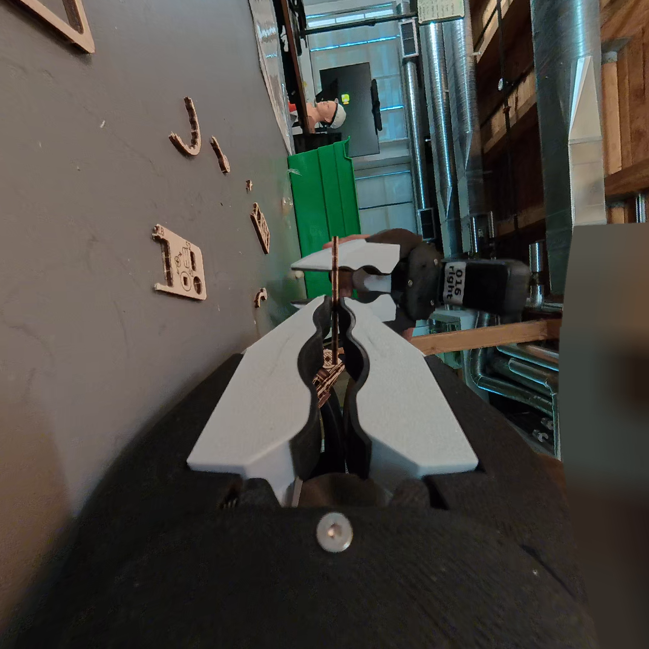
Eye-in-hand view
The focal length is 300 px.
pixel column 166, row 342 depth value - 0.101 m
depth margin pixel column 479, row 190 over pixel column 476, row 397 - 4.285 m
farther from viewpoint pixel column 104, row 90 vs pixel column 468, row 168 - pixel column 468, row 168
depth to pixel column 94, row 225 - 0.079 m
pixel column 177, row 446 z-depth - 0.069 m
